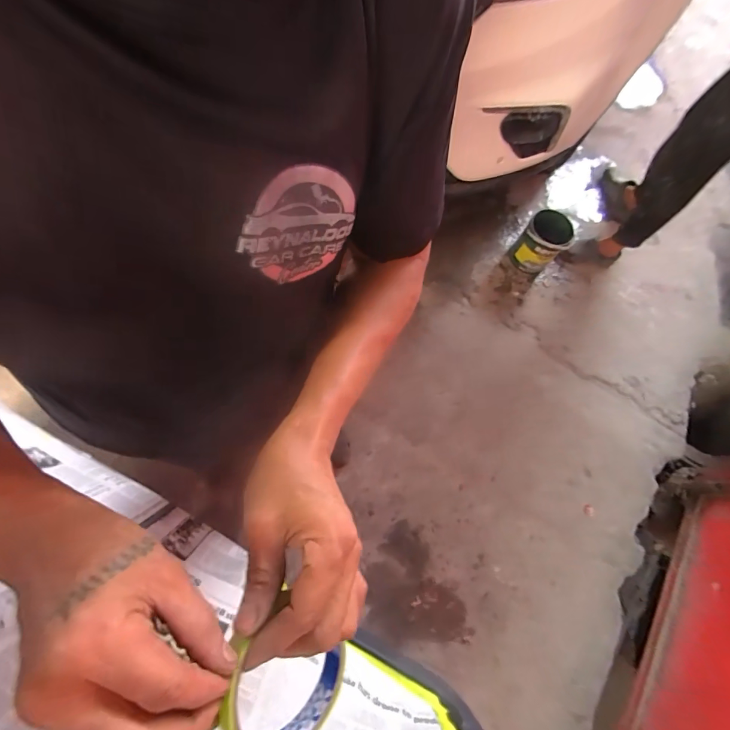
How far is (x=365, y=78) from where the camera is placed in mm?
200

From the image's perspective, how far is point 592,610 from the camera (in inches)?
50.68

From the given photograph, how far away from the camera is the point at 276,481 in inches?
10.15

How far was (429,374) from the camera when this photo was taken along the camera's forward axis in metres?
1.423

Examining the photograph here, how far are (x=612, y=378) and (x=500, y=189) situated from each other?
0.836 meters

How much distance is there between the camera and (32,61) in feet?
0.459

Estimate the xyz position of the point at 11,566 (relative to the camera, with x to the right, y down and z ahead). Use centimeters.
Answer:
(-19.6, 11.2, 21.7)

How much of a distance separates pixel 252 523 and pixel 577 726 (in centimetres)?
156.3

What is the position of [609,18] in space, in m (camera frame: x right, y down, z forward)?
(0.600, -0.851, 0.961)

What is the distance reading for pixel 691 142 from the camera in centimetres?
107.0

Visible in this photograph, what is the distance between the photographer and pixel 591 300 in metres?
1.566

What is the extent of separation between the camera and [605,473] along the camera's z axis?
137.2 centimetres

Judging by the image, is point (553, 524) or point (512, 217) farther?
point (512, 217)

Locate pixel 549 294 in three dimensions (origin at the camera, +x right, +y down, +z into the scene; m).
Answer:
(0.735, -0.280, 1.561)

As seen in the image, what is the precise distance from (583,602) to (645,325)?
1057 millimetres

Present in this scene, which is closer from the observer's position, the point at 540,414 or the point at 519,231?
the point at 540,414

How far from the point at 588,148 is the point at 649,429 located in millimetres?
1193

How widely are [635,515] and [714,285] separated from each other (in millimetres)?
990

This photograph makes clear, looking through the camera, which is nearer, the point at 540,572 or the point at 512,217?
the point at 540,572

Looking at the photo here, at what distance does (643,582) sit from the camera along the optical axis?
1430 millimetres

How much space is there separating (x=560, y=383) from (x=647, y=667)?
2.924 ft
